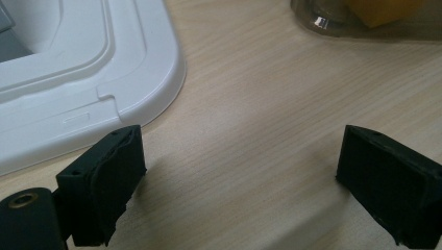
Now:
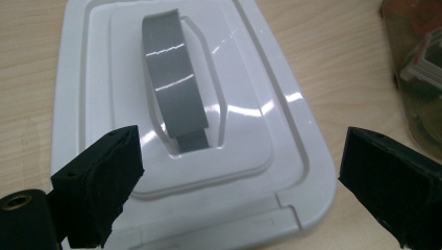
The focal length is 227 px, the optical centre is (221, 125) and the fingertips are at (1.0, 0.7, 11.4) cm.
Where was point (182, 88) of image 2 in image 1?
out of view
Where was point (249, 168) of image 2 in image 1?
[75, 65]
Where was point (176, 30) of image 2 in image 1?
out of view
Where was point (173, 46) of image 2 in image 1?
out of view
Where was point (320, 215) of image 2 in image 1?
[145, 100]
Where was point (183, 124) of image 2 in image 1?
out of view
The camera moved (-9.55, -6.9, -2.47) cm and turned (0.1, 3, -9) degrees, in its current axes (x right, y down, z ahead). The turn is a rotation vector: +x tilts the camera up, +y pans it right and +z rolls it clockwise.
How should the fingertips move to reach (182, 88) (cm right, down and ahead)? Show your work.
In image 1: out of view, so can't triangulate
Estimated depth ≈ 12.8 cm
Right of the camera = (x - centre x) × depth / focal length = (182 - 221) × 12.8 / 227 = -2.2 cm
Down from the camera = (y - centre y) × depth / focal length = (88 - 125) × 12.8 / 227 = -2.1 cm
Offset = (right, down, depth) - fingertips = (-2.2, -2.1, 12.8) - (1.0, 0.7, 11.4) = (-3.2, -2.8, 1.4) cm
Between the fingers? no
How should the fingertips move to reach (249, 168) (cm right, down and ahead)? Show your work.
In image 1: (75, 65)
Lens distortion: small
With the camera's turn undone = (75, 65) rotated by (-0.1, -3, 9) degrees = (69, 40)
Shift in x = 69 - 249 = -180 px
Pixels from centre = 69 - 221 = -152 px
Depth = (focal length × move right - pixels from centre × move ahead) / shift = (227 × (-9.55) - (-152) × (-2.47)) / (-180) = (-2167.85 - 375.44) / (-180) = -2543.29 / (-180) = 14.1 cm
Right of the camera = (x - centre x) × depth / focal length = (249 - 221) × 14.1 / 227 = 1.7 cm
Down from the camera = (y - centre y) × depth / focal length = (168 - 125) × 14.1 / 227 = 2.7 cm
Offset = (right, down, depth) - fingertips = (1.7, 2.7, 14.1) - (1.0, 0.7, 11.4) = (0.7, 2.0, 2.7) cm
Between the fingers? no
